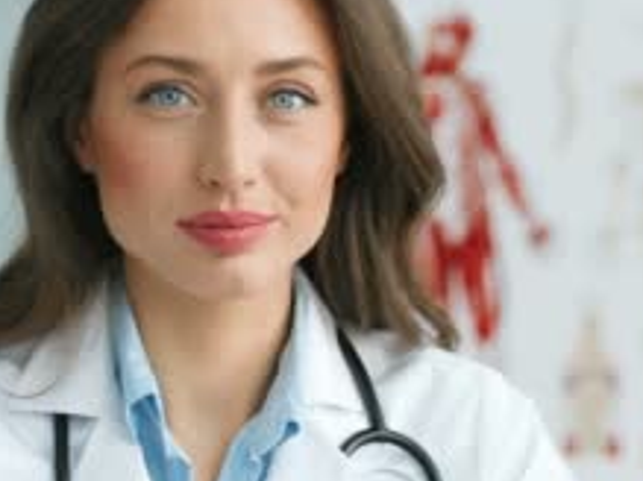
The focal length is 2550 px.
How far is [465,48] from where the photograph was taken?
390 centimetres

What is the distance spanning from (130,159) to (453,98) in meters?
2.26

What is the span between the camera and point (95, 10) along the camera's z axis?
1.69 metres

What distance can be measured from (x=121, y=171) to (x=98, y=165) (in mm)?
62

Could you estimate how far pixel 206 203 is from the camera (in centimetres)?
164

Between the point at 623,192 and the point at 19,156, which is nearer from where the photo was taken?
the point at 19,156

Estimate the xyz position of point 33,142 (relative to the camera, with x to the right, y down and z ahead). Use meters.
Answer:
(-0.20, -0.07, 1.76)

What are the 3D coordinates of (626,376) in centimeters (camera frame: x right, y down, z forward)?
(46, 21, 385)

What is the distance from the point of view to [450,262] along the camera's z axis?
12.7 feet

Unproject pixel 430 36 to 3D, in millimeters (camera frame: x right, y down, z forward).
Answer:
(165, -310, 3892)

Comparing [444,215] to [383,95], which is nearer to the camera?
[383,95]

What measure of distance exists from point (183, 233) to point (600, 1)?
233cm

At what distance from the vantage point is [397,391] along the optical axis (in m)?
1.79

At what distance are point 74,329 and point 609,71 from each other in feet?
7.28

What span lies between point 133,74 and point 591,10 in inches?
90.6

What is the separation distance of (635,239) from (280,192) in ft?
7.48

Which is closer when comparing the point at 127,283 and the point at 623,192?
the point at 127,283

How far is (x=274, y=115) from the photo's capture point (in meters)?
1.66

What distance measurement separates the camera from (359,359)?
180 cm

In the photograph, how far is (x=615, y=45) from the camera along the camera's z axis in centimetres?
389

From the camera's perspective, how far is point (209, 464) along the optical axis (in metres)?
1.74
